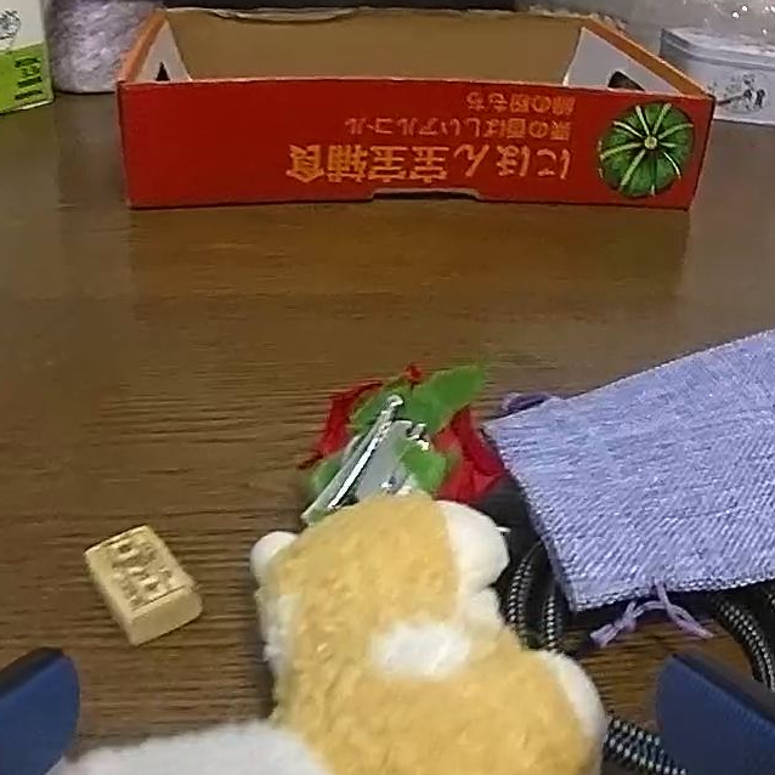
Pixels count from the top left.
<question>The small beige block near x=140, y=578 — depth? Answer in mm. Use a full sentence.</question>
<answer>From the viewpoint of this photo, the small beige block near x=140, y=578 is 241 mm away.</answer>
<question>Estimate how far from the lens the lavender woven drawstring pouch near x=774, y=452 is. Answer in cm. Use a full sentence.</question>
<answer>Seen from the camera, the lavender woven drawstring pouch near x=774, y=452 lies at a depth of 25.2 cm.</answer>
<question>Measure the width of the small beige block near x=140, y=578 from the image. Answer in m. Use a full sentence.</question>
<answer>The true width of the small beige block near x=140, y=578 is 0.022 m.</answer>
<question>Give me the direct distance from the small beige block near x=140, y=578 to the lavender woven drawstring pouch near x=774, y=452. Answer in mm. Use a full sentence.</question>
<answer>The small beige block near x=140, y=578 and the lavender woven drawstring pouch near x=774, y=452 sit about 187 mm from each other.</answer>
